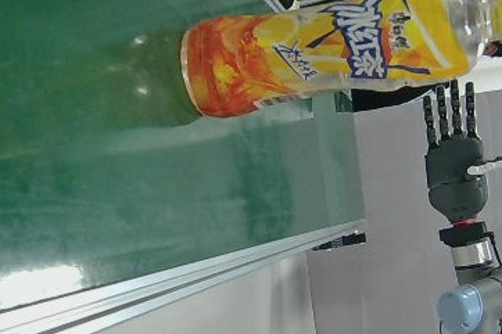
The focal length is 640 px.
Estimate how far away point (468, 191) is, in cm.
121.7
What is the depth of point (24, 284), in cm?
23.3
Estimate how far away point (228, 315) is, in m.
1.036
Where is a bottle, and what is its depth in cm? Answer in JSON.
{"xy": [418, 31], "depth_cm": 38.3}
